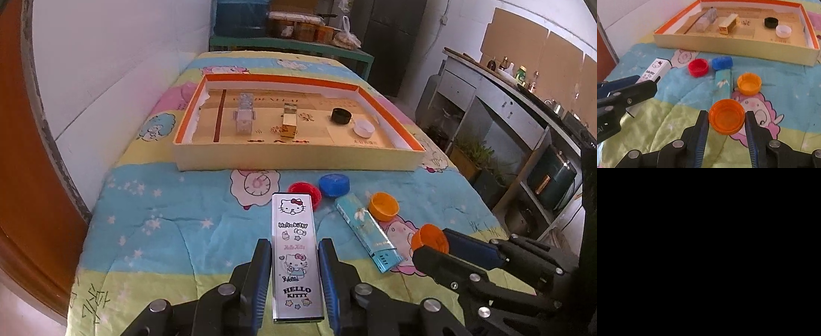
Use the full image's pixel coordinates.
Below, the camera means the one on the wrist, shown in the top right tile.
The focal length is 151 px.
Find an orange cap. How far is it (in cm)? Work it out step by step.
Position in the image: (727, 120)
Opposite edges: (726, 98), (726, 135)
Span in the image = 135 − 98 = 37 px
Actual span ≈ 3.1 cm
Distance = focal length × actual span / span in the image = 151 × 3.1 / 37 = 12.7 cm
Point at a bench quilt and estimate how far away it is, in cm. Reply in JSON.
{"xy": [816, 104], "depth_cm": 16.7}
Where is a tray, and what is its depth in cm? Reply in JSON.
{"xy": [730, 45], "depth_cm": 23.5}
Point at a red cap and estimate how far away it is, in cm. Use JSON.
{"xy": [698, 67], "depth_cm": 23.1}
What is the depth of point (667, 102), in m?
0.188
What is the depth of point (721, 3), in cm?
40.8
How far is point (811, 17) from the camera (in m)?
0.352
